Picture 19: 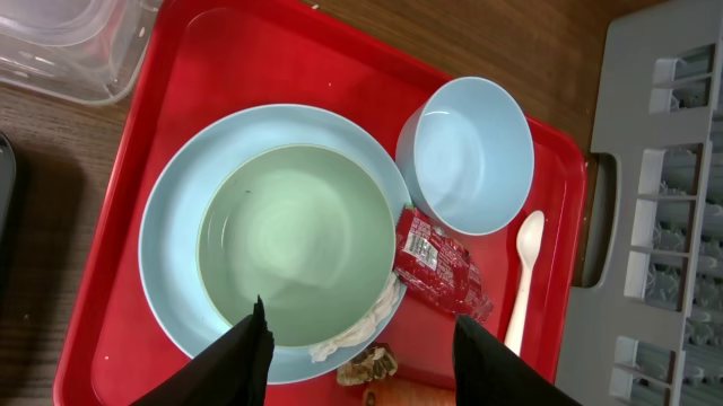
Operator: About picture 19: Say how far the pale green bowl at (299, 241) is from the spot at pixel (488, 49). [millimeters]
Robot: 252 mm
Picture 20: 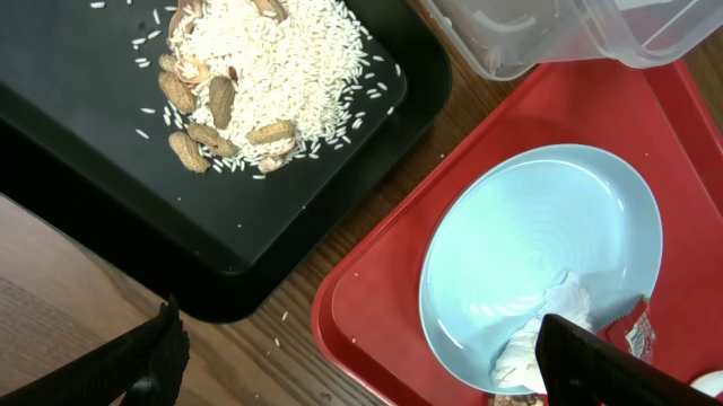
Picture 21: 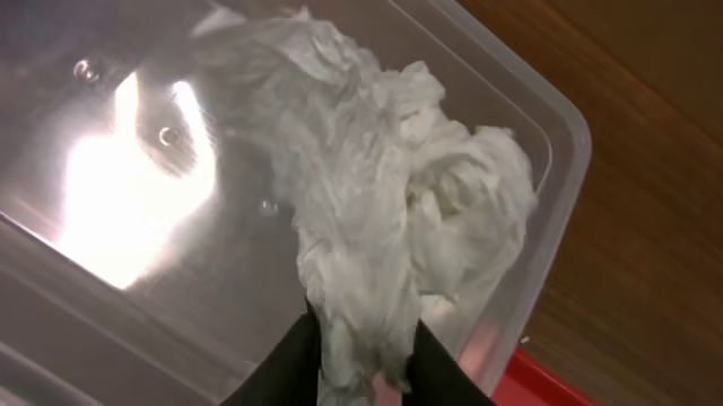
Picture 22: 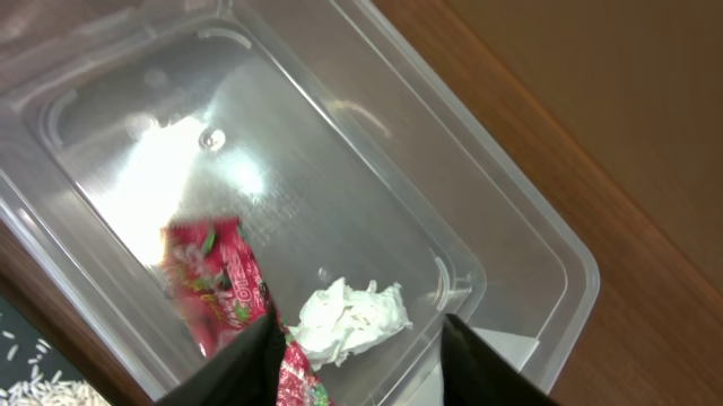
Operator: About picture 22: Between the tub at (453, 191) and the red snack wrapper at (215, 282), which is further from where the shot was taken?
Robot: the tub
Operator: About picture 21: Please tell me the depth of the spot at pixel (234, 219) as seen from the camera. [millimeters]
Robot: 209 mm
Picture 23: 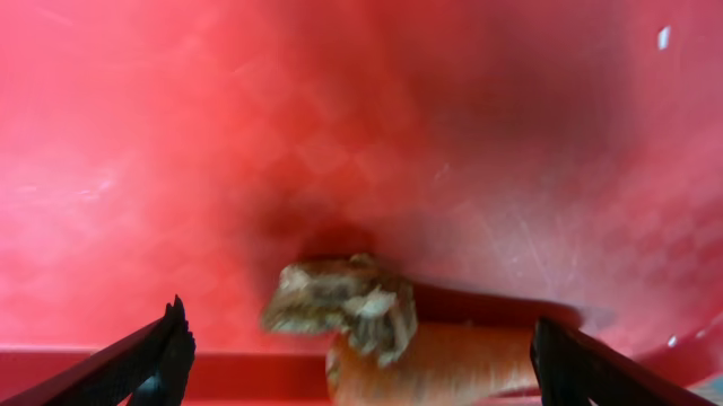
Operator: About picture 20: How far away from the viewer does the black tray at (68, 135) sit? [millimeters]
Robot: 191 mm
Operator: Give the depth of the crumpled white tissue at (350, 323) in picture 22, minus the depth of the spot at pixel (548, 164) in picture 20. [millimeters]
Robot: -38 mm
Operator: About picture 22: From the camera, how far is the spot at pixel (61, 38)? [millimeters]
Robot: 249 mm
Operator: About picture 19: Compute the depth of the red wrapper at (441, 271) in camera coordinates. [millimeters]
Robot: 282 mm
